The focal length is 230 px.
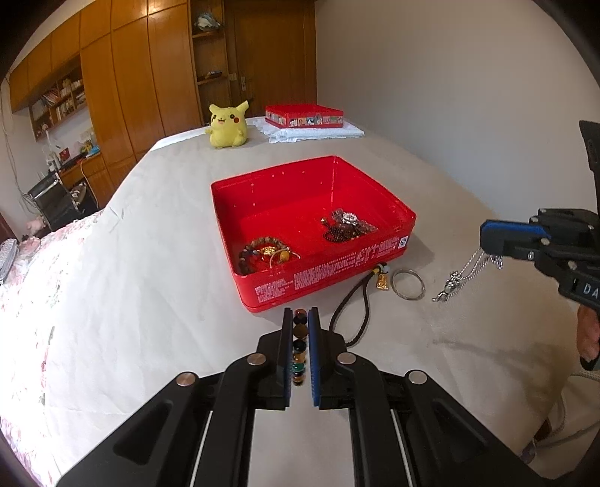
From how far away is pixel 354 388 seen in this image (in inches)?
2.54

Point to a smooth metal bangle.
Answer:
[408,285]

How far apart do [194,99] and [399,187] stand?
78.47 inches

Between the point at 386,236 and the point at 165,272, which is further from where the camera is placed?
the point at 165,272

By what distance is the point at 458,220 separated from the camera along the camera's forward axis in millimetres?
386

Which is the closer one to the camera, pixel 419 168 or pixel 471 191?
pixel 419 168

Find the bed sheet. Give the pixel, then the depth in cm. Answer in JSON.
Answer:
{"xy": [149, 269], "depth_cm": 31.0}

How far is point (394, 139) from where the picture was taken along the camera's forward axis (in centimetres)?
138.6

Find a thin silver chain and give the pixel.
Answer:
(463, 275)

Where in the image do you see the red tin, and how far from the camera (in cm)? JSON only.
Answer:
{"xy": [330, 275], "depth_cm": 27.2}

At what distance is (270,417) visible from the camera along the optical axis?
6.95 inches

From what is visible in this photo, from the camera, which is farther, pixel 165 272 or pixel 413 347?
pixel 165 272

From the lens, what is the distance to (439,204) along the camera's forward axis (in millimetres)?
423

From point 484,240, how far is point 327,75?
2616mm

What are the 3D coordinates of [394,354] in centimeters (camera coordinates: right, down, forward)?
(10.3, 10.7, 21.8)

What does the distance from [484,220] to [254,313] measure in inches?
19.84

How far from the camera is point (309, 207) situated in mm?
411

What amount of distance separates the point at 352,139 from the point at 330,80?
1855 millimetres

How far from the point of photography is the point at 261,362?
0.08 m

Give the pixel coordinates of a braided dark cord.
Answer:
(354,312)

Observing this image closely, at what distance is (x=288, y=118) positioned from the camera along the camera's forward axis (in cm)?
68.2

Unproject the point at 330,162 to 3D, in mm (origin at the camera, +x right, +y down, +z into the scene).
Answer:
(61, -182, 424)
